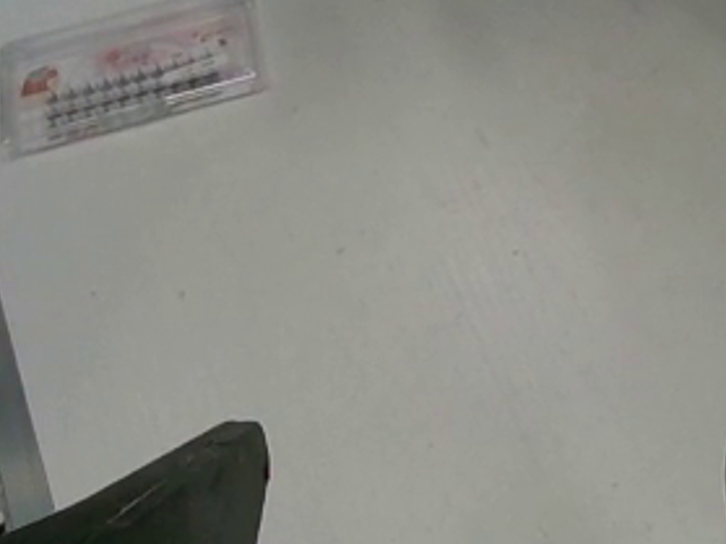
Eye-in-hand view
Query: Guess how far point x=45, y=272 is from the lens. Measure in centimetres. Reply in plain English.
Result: Point x=45, y=272 lies at roughly 45.2 cm from the camera.
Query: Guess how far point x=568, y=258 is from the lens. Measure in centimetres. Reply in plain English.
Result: Point x=568, y=258 lies at roughly 39.8 cm from the camera.
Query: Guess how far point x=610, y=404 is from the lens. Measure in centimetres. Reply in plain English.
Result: Point x=610, y=404 lies at roughly 36.0 cm from the camera.
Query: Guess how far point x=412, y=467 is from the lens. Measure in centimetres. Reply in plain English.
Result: Point x=412, y=467 lies at roughly 36.5 cm from the camera.
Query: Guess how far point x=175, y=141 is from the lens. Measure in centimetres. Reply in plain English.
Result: Point x=175, y=141 lies at roughly 47.6 cm from the camera.
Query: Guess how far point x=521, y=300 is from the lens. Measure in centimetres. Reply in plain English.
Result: Point x=521, y=300 lies at roughly 39.2 cm from the camera.
